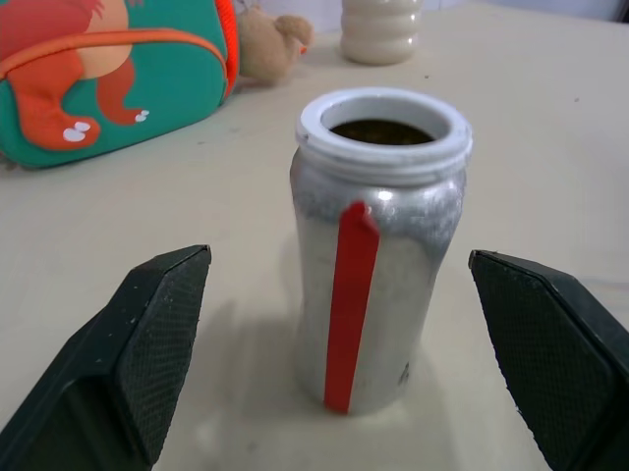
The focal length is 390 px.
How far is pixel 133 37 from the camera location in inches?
11.94

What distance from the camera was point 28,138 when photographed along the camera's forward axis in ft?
0.936

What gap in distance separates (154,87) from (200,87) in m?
0.041

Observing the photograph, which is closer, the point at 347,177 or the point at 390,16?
the point at 347,177

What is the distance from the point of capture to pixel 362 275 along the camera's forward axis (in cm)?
9.7

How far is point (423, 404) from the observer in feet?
0.471

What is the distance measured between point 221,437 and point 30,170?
0.292 meters

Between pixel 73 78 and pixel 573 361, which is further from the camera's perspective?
pixel 73 78

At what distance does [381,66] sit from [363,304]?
44.4 cm

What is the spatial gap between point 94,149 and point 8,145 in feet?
0.188

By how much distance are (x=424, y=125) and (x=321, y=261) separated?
0.047m

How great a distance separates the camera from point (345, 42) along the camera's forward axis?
501 millimetres

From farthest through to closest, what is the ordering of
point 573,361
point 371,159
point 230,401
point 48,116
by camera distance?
point 48,116 → point 230,401 → point 371,159 → point 573,361

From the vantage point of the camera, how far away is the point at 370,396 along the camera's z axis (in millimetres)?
135

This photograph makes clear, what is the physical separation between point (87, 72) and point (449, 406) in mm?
328

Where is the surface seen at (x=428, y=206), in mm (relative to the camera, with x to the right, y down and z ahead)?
(26, -7, 89)

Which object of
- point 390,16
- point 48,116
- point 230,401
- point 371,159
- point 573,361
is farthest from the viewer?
point 390,16

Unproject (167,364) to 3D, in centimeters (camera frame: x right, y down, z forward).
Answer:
(-2.8, 2.4, 7.3)

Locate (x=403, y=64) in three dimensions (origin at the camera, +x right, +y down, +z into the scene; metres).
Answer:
(0.112, -0.216, 0.482)

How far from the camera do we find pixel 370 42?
46.3cm

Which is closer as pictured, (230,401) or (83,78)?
(230,401)

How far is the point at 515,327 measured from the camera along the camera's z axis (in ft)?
0.268

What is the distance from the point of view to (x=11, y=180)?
300 millimetres
